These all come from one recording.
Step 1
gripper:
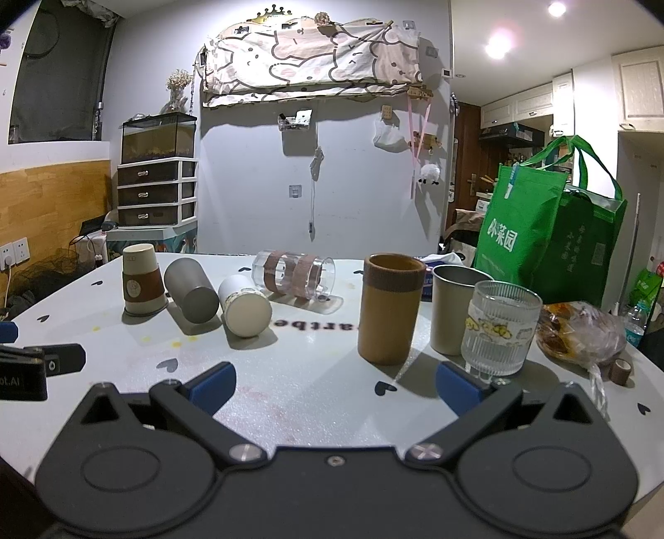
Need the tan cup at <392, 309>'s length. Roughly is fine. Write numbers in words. Fourteen centimetres.
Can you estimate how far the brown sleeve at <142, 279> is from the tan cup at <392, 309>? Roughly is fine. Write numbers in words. Thirty-eight centimetres.
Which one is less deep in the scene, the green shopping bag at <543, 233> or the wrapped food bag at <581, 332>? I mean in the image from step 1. The wrapped food bag.
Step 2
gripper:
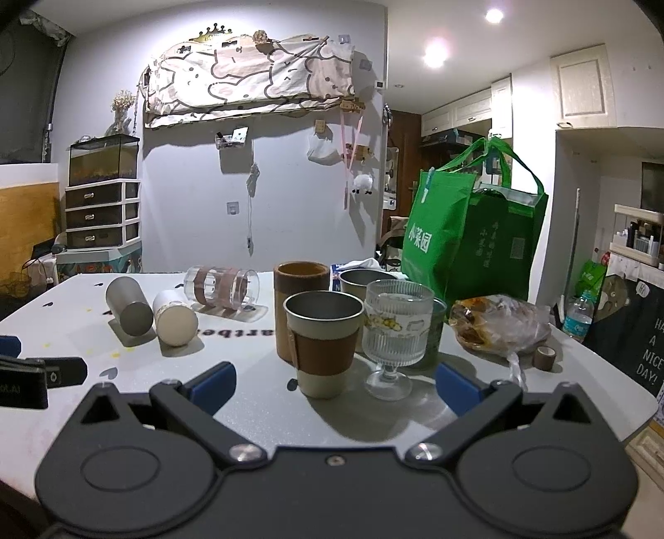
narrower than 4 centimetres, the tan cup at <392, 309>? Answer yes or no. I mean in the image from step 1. No.
